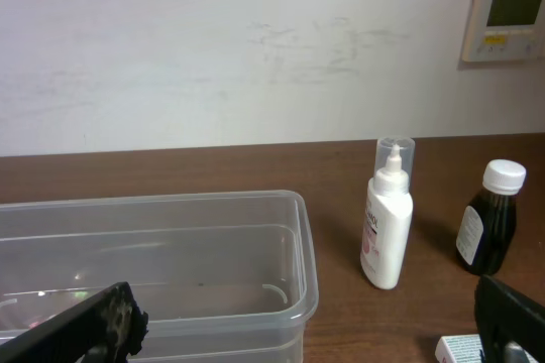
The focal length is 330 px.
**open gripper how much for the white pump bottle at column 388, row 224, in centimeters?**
~4.0 cm

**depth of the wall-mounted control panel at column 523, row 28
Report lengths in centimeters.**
~53.6 cm

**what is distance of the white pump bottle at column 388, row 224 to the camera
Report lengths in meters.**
~0.274 m

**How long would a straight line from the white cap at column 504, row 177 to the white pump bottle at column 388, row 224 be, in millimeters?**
~109 mm

